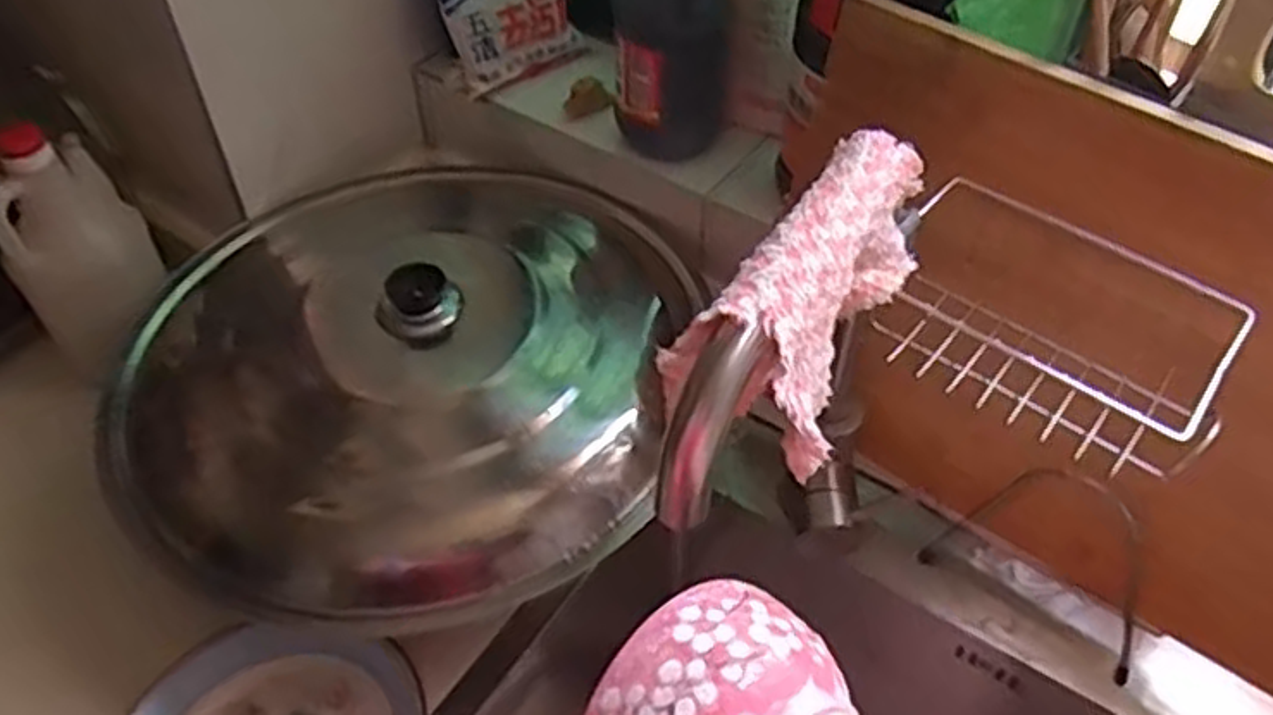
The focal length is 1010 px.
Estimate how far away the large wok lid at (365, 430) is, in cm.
72.2
